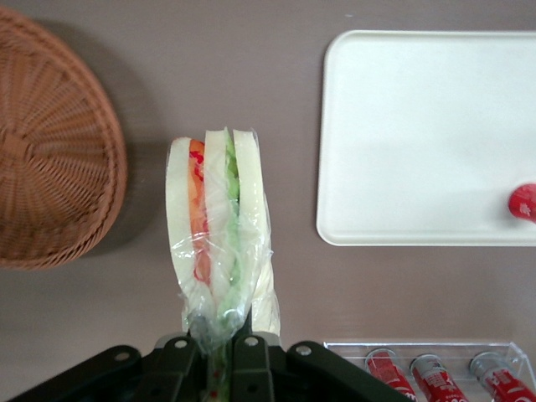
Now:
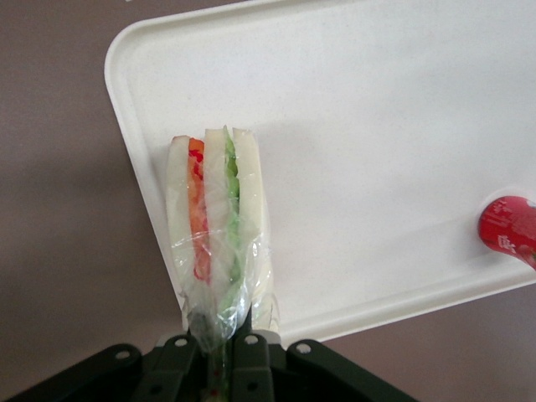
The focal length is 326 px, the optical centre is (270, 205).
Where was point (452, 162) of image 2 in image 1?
[503, 152]
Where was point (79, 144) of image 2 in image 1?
[292, 88]
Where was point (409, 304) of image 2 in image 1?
[450, 239]
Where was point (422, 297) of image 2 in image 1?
[459, 237]
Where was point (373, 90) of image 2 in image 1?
[467, 95]
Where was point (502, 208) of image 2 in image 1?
[527, 189]
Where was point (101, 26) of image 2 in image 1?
[328, 25]
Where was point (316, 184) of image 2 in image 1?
[416, 145]
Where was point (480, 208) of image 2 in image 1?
[514, 186]
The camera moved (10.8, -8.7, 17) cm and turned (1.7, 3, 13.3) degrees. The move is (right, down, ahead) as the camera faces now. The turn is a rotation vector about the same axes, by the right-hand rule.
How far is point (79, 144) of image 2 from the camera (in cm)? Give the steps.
In image 1: (292, 88)
Lens distortion: small
Without the rotation = (292, 88) rotated by (-1.7, -3, -13.3) degrees = (249, 99)
Parallax in x = 249 − 79 = 170 px
Pixels from centre = 249 − 270 = -21 px
Depth = (focal length × move right − pixels from centre × move ahead) / parallax = (326 × 10.8 − (-21) × 17) / 170 = (3520.8 − (-357)) / 170 = 3877.8 / 170 = 22.8 cm
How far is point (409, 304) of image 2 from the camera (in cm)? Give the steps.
In image 1: (450, 239)
Lens distortion: small
Without the rotation = (450, 239) rotated by (-1.7, -3, -13.3) degrees = (433, 208)
Parallax in y = 208 − 304 = -96 px
Pixels from centre = 208 − 205 = 3 px
Depth = (focal length × move down − pixels from centre × move ahead) / parallax = (326 × (-8.7) − 3 × 17) / (-96) = (-2836.2 − 51) / (-96) = -2887.2 / (-96) = 30.1 cm
